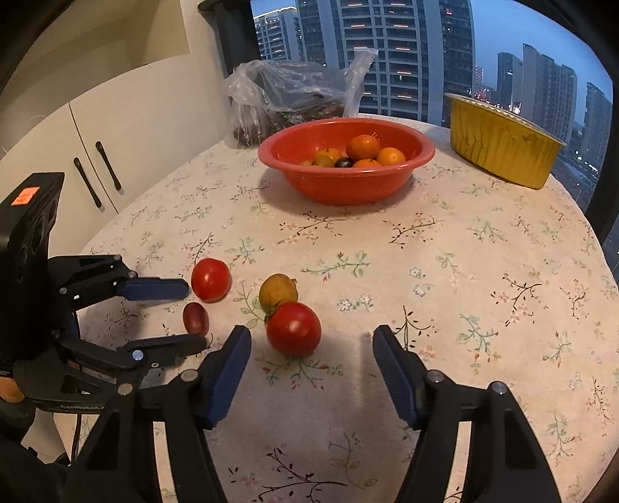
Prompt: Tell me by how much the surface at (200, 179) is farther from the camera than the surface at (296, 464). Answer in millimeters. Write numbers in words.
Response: two hundred fifty-two millimetres

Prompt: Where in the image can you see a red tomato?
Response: (294, 329)

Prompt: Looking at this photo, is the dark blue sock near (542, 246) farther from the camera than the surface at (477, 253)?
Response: no dark blue sock visible

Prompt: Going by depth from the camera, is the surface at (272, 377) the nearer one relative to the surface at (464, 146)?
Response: yes

